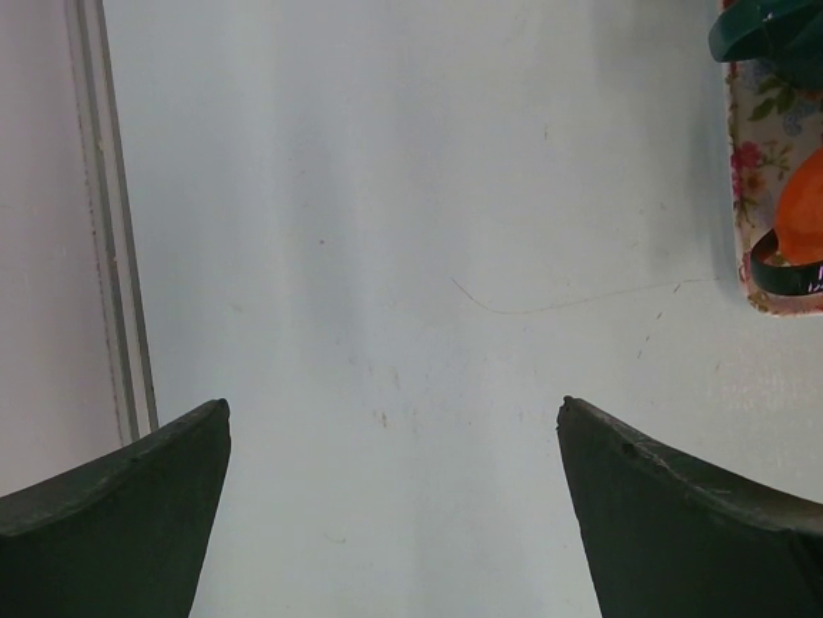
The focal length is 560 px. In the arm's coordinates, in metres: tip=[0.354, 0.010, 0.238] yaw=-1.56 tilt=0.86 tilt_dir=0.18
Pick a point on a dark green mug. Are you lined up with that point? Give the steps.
Dark green mug: pixel (803, 36)
Where the gripper would land if lowered vertically: (464, 361)
Error right in the picture ≈ 0.166 m
Error up in the picture ≈ 0.158 m
Picture right, in the arm's axes = (cos(yaw), sin(yaw)) = (cos(-1.56), sin(-1.56)) = (0.011, -1.000)
Picture up, in the arm's axes = (-sin(yaw), cos(yaw)) = (1.000, 0.011)
Move = error right * picture right + error up * picture up = 0.166 * (0.011, -1.000) + 0.158 * (1.000, 0.011) = (0.160, -0.164) m
Target = tip + move = (0.354, 0.010) + (0.160, -0.164) = (0.514, -0.154) m
Distance to move = sqrt(0.160^2 + (-0.164)^2) = 0.229 m
Lined up (within 0.02 m)? 0.229 >= 0.02, so no
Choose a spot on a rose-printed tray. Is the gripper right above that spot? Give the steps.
Rose-printed tray: pixel (782, 122)
Where the gripper would land if lowered vertically: (464, 361)
Error right in the picture ≈ 0.187 m
Error up in the picture ≈ 0.142 m
Picture right, in the arm's axes = (cos(yaw), sin(yaw)) = (cos(-1.56), sin(-1.56)) = (0.011, -1.000)
Picture up, in the arm's axes = (-sin(yaw), cos(yaw)) = (1.000, 0.011)
Move = error right * picture right + error up * picture up = 0.187 * (0.011, -1.000) + 0.142 * (1.000, 0.011) = (0.144, -0.185) m
Target = tip + move = (0.354, 0.010) + (0.144, -0.185) = (0.498, -0.175) m
Distance to move = sqrt(0.144^2 + (-0.185)^2) = 0.234 m
Lined up (within 0.02 m)? 0.234 >= 0.02, so no
